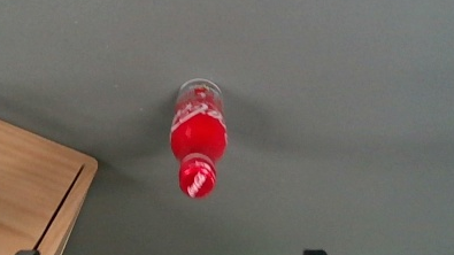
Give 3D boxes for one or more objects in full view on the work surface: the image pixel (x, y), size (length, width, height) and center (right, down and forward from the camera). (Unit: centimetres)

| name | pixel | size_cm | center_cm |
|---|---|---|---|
| red soda bottle | [199, 134] | [4.7, 4.2, 18.6] | [-2.7, -0.4, 41.4] |

